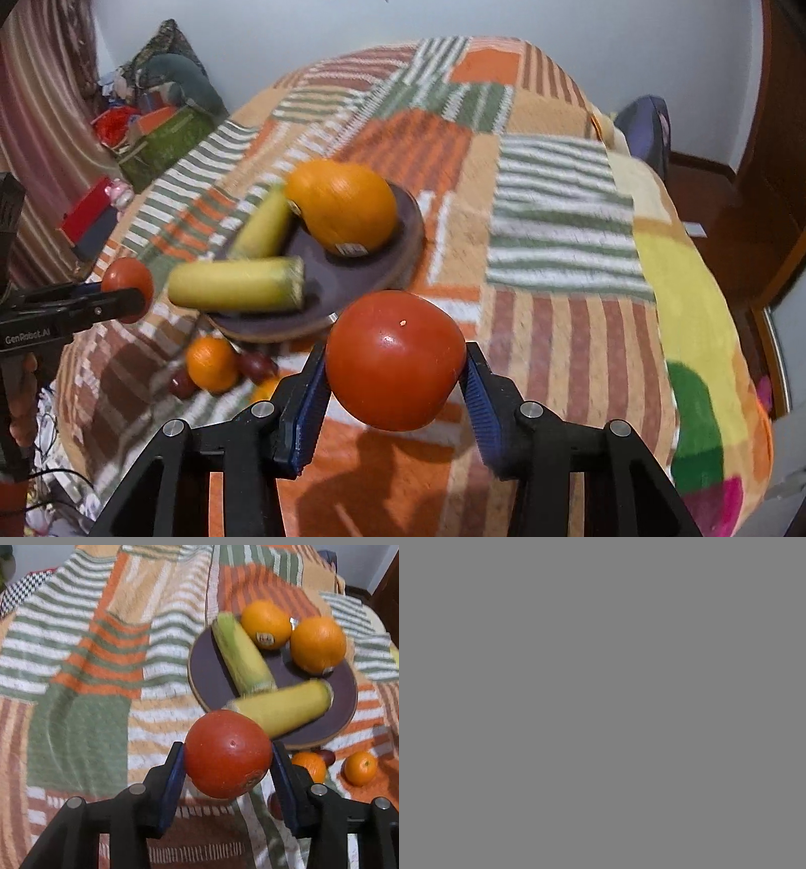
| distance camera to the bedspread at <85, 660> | 8.2 in |
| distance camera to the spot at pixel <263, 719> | 6.0 in |
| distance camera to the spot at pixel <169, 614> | 9.9 in |
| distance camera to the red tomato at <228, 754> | 3.7 in |
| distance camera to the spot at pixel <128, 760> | 6.9 in |
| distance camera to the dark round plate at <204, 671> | 8.5 in |
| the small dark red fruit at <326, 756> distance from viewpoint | 6.7 in |
